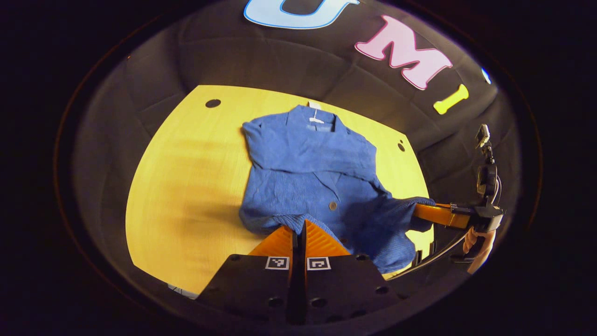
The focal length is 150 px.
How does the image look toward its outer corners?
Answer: Very dark, almost black
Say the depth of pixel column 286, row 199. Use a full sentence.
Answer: The depth of pixel column 286, row 199 is 320 mm.
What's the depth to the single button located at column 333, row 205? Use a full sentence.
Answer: From the viewpoint of this photo, the single button located at column 333, row 205 is 337 mm away.
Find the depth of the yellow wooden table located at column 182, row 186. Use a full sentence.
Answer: The depth at the yellow wooden table located at column 182, row 186 is 271 mm.
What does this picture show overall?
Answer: A fisheye view shows a blue garment lying on a yellow wooden table, with gripper fingers at the bottom, another gripper at the right, and large colourful letters on a dark backdrop.
